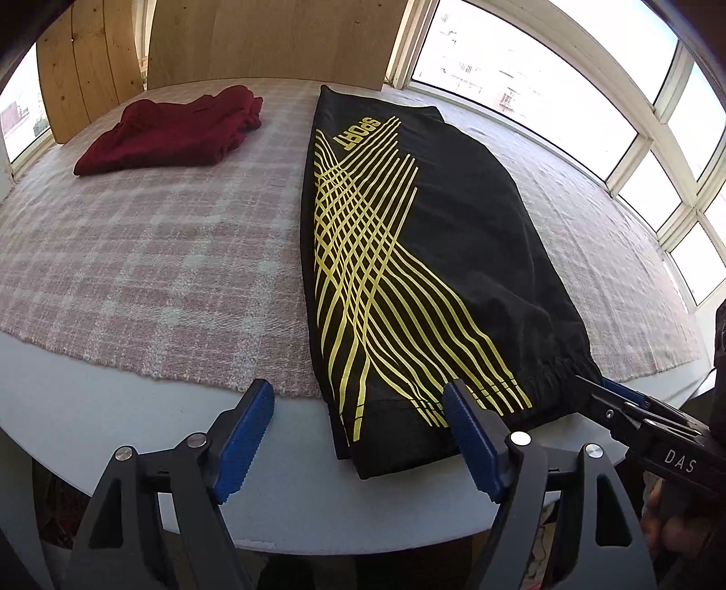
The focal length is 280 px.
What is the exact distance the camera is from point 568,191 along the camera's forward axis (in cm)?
42.0

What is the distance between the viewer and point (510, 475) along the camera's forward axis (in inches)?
2.29

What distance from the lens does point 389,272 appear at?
0.533ft

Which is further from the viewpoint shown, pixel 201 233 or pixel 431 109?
pixel 431 109

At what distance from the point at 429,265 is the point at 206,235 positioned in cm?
14.7

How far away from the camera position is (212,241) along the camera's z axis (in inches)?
6.21

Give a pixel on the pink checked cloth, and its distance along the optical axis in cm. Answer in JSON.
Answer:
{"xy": [136, 254], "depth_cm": 13.9}

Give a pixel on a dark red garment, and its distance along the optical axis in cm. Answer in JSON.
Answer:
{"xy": [177, 131], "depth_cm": 20.0}

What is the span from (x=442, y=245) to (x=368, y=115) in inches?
10.16

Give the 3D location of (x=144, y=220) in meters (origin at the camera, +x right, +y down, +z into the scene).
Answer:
(-0.158, -0.065, 0.154)

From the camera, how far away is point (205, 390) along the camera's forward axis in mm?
113

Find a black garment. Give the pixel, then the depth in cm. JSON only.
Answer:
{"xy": [454, 254], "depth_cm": 18.8}

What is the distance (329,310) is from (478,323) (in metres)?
0.083

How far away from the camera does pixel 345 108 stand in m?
0.311

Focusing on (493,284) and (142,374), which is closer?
(142,374)

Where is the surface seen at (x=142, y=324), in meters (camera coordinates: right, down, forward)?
(-0.117, 0.009, 0.119)

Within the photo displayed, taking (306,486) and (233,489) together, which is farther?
(306,486)

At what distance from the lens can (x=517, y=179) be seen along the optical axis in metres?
0.339

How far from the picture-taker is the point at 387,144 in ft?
0.892

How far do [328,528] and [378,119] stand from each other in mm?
420
